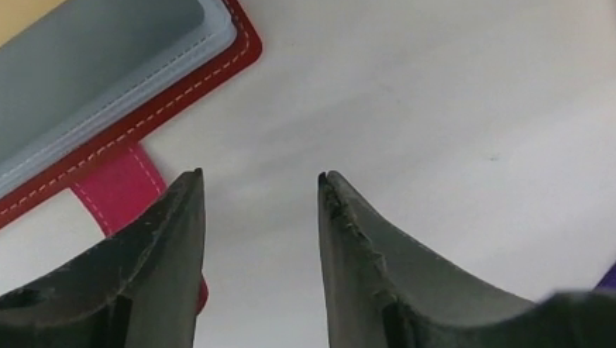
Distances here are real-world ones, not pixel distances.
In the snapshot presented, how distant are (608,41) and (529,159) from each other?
0.04m

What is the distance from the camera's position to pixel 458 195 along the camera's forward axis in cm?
20.3

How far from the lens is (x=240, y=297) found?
193mm

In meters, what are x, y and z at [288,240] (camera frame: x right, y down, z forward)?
(-0.006, 0.020, 0.189)

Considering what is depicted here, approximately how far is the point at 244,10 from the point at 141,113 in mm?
37

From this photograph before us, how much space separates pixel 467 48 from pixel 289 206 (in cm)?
7.0

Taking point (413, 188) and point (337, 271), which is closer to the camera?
point (337, 271)

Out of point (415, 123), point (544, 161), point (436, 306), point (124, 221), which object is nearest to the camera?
point (436, 306)

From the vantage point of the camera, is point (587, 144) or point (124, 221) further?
point (587, 144)

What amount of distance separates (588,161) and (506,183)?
3.2 centimetres

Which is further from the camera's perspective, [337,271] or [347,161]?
[347,161]

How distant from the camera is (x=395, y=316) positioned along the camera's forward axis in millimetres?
66

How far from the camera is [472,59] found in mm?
181

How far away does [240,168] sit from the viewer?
17.2 cm

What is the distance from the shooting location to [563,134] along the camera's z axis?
20.6cm

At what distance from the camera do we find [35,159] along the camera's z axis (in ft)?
0.44

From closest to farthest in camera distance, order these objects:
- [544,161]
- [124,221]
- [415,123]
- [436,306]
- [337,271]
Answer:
[436,306], [337,271], [124,221], [415,123], [544,161]

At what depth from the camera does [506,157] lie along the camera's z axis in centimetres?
20.3

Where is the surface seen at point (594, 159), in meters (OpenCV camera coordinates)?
(0.098, -0.005, 0.217)

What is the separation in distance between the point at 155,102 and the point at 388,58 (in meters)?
0.07

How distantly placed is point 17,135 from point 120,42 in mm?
31

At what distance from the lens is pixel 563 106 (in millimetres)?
201

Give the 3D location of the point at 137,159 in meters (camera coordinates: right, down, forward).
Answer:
(-0.045, -0.004, 0.157)
